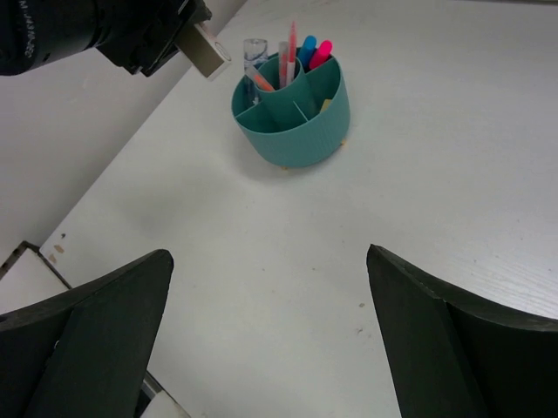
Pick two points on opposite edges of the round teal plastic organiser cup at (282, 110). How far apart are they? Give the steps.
Real span ≈ 15.1 cm
Opposite edges: (232, 110), (349, 110)
Span in the image = 349 − 232 = 117 px
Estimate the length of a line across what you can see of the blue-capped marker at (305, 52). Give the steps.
Real span ≈ 3.4 cm
Opposite edges: (301, 63), (313, 36)
Span in the image = √((313 − 301)² + (63 − 36)²) = 30 px
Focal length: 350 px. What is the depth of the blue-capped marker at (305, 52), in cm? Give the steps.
Depth = focal length × real span / span in the image = 350 × 3.4 / 30 = 39.7 cm
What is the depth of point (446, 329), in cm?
7.8
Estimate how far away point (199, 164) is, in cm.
55.9
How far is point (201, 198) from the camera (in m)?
0.523
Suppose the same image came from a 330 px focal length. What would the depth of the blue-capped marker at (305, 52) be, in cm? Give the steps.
Depth = focal length × real span / span in the image = 330 × 3.4 / 30 = 37.4 cm
